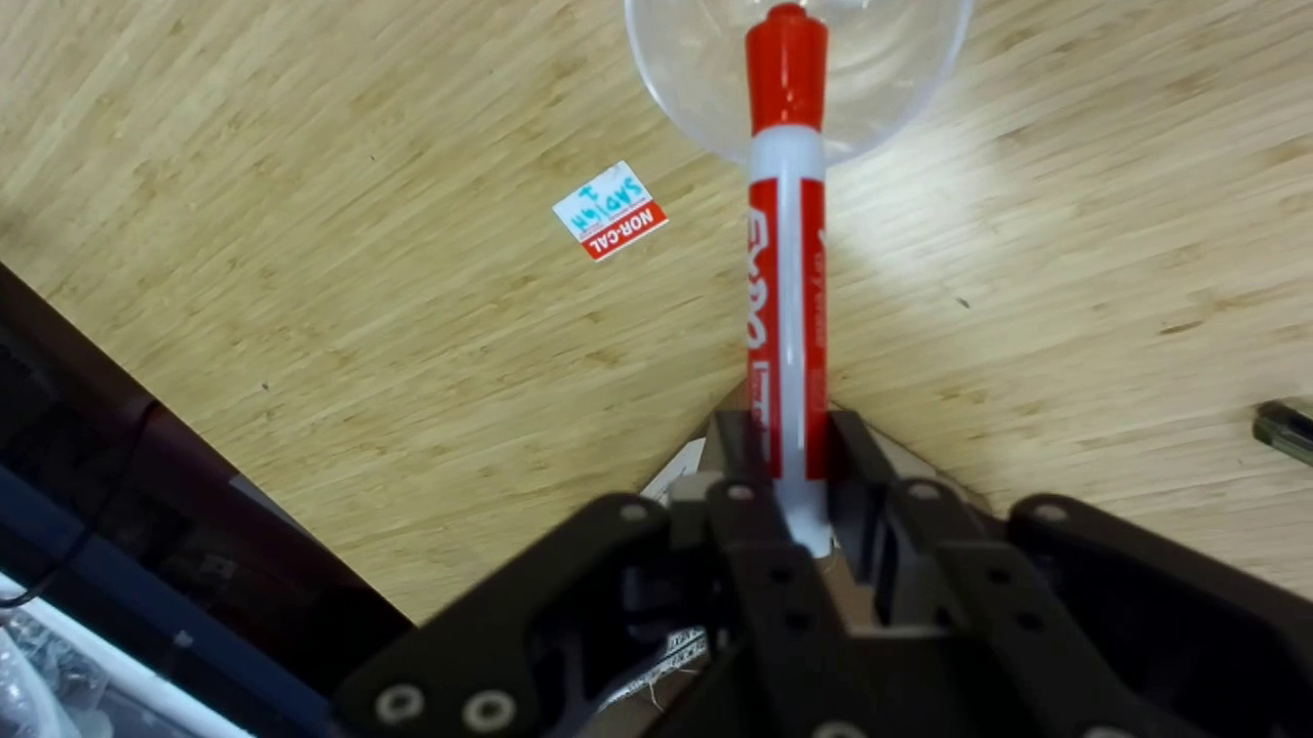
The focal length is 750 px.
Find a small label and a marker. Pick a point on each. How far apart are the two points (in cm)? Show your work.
Small label: pixel (608, 213), depth: about 38.3 cm
Marker: pixel (786, 39), depth: about 16.0 cm
Gap in the image plane: about 5.3 cm
Depth gap = 38.3 - 16.0 = 22.3 cm
Distance = sqrt(gap in the image plane^2 + depth gap^2) = sqrt(5.3^2 + 22.3^2) = 22.9 cm
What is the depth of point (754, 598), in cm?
9.3
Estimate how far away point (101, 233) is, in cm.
50.1
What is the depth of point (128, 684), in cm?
69.6
